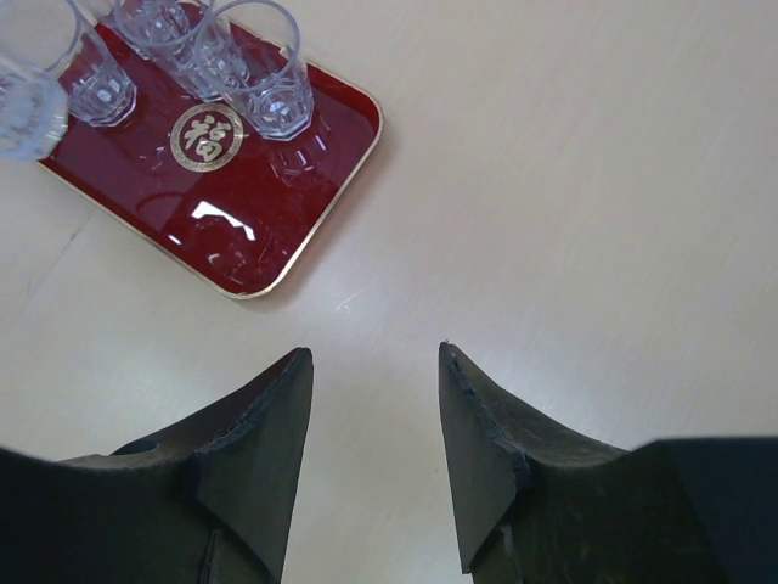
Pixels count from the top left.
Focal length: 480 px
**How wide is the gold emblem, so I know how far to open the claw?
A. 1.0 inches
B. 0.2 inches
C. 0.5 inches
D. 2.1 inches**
D

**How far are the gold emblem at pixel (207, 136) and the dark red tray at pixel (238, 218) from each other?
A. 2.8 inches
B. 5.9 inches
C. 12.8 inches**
A

